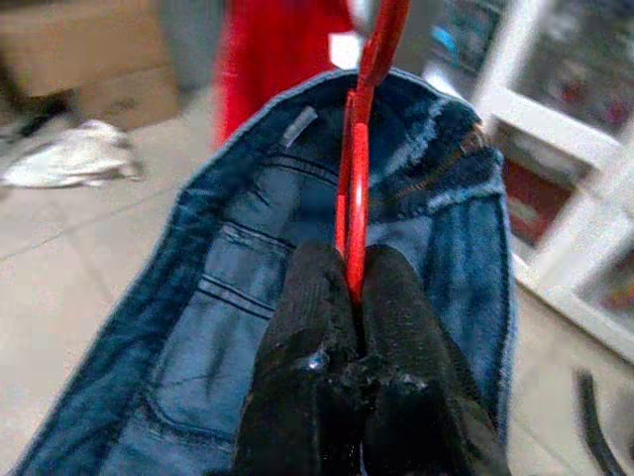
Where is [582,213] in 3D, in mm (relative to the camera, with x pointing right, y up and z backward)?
(541, 43, -815)

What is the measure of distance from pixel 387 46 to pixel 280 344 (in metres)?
0.070

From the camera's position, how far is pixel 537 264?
37.05 inches

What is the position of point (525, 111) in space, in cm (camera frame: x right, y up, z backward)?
(43.1, 25.5, -82.9)

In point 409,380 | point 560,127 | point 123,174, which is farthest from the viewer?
point 123,174

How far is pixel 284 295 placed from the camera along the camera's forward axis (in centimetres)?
7.2

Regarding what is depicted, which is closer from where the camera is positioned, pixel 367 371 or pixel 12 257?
pixel 367 371

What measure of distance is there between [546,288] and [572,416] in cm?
27.8

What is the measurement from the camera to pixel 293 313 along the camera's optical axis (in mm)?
66

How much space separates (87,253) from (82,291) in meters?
0.107

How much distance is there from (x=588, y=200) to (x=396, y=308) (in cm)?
90.7

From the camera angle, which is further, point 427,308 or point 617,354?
point 617,354

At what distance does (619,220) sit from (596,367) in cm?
35.5

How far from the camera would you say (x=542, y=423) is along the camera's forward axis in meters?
0.836

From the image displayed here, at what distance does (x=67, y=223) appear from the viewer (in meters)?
1.034

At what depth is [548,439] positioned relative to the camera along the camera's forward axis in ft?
2.690

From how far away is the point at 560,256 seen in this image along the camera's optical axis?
890mm

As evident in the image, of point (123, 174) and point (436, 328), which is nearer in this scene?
point (436, 328)

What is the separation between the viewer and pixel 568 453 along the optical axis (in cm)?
80.7

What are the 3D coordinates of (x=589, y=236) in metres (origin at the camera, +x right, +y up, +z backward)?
(0.562, -0.003, -0.826)

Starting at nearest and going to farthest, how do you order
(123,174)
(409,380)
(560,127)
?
(409,380) → (560,127) → (123,174)

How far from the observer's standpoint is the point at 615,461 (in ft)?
2.610
